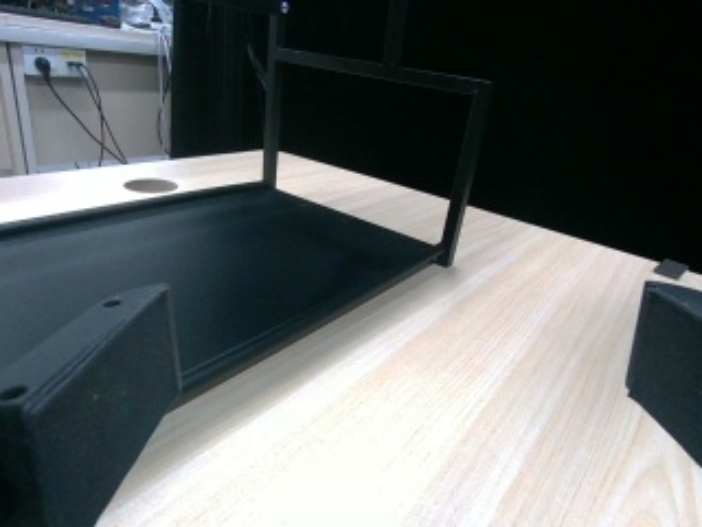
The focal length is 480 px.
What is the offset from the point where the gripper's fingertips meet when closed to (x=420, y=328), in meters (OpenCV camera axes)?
(0.029, 0.031, 0.175)

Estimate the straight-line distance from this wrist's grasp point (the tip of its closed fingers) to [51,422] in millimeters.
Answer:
74

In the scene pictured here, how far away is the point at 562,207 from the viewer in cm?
108.2

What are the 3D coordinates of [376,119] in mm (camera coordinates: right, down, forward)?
(71, -394, 1308)

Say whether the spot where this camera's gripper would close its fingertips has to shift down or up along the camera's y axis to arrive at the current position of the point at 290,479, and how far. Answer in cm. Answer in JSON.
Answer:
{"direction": "down", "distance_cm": 7.2}

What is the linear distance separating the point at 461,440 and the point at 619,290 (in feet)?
0.815

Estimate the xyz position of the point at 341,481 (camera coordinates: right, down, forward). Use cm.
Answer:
(-0.4, 8.2, 17.8)

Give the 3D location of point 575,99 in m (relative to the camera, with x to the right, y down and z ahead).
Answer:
(0.490, -0.356, 1.020)

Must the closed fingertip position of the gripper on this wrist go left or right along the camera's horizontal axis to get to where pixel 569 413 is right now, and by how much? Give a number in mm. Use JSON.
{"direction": "right", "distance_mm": 94}

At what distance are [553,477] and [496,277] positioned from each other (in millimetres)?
202

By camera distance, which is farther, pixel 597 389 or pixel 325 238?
pixel 325 238

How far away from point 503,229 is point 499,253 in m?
0.076

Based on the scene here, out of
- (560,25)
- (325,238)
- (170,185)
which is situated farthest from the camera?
(560,25)

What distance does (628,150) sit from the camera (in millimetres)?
982

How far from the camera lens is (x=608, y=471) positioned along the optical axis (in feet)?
0.646

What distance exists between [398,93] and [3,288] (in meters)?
1.141

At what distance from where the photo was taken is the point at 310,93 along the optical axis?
4.653 ft

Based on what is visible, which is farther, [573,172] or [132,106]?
[132,106]

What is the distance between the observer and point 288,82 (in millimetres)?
1456

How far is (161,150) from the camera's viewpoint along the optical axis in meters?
1.802

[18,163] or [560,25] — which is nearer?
[560,25]

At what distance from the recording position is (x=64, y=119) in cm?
151.6

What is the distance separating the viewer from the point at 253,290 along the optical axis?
11.35 inches

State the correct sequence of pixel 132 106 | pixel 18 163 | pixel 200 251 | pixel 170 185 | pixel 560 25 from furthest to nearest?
pixel 132 106 → pixel 18 163 → pixel 560 25 → pixel 170 185 → pixel 200 251

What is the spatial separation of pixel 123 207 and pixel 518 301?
0.301 metres

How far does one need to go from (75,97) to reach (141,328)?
1731mm

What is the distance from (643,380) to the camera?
95 mm
